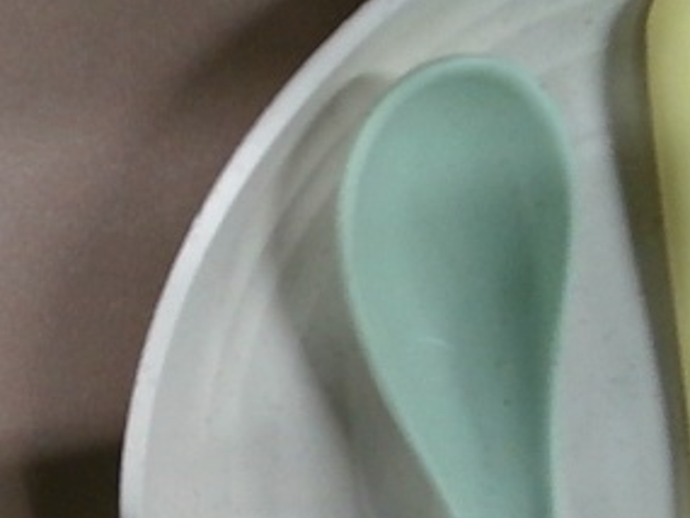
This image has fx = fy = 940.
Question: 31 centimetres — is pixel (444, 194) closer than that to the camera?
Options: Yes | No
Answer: Yes

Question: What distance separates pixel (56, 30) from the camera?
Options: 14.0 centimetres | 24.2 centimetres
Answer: 14.0 centimetres

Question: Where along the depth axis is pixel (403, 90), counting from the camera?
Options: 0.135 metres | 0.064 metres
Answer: 0.135 metres

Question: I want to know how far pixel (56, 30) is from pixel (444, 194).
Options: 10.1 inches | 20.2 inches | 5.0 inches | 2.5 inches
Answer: 2.5 inches

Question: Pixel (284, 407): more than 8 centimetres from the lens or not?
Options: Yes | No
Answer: Yes

